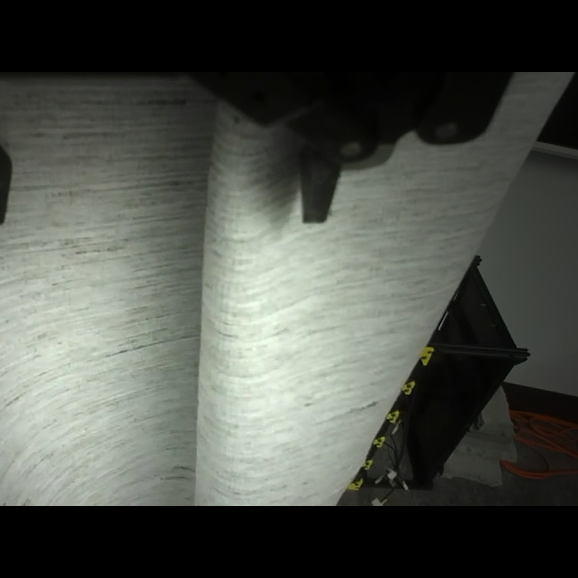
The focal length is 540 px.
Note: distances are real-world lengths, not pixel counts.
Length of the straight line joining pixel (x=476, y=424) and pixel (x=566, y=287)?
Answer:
47 centimetres
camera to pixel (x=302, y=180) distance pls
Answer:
14 centimetres
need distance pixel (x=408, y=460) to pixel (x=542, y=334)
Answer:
56 centimetres
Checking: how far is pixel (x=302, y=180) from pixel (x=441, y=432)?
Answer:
156 centimetres
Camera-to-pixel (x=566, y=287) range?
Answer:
158 centimetres
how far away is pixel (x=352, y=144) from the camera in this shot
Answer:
11 centimetres
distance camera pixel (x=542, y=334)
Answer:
170 centimetres
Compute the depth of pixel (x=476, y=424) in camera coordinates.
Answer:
164 centimetres
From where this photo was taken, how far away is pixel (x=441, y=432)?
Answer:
157 centimetres
